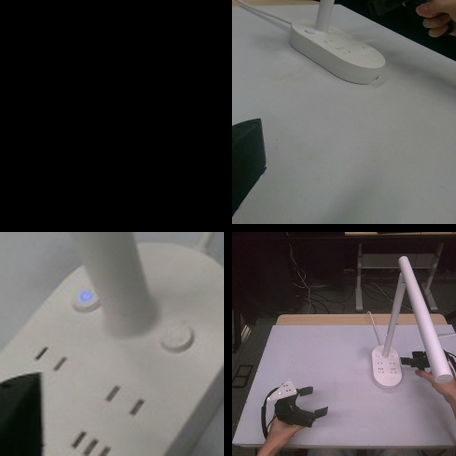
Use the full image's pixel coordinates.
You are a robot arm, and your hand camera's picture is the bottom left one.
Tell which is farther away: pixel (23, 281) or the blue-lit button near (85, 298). pixel (23, 281)
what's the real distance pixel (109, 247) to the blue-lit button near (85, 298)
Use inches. 2.4 in
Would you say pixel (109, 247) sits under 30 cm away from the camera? yes
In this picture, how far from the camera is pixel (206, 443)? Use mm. 179 mm
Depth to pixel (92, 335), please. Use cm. 19.2 cm
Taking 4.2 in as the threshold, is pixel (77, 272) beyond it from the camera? yes
